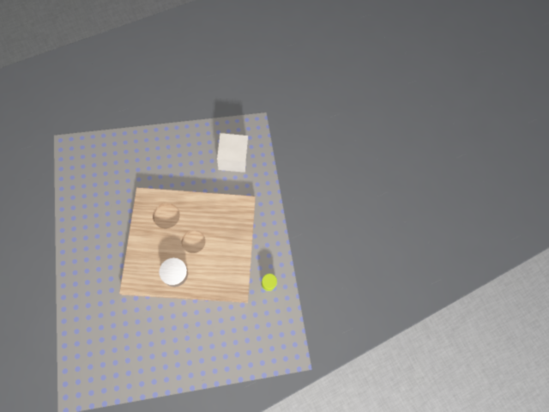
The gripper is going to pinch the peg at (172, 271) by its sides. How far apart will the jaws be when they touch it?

0.04 m

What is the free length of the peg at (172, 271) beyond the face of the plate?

0.02 m

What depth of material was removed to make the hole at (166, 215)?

0.01 m

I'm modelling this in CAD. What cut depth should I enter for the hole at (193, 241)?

0.01 m

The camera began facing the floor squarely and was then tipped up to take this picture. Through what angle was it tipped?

19°

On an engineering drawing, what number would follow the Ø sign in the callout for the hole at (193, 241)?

0.03 m

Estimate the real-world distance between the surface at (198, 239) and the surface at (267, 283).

0.12 m

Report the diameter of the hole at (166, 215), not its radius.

0.04 m

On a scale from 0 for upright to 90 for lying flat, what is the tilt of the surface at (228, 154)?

88°

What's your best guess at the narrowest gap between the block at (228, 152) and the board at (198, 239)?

0.04 m

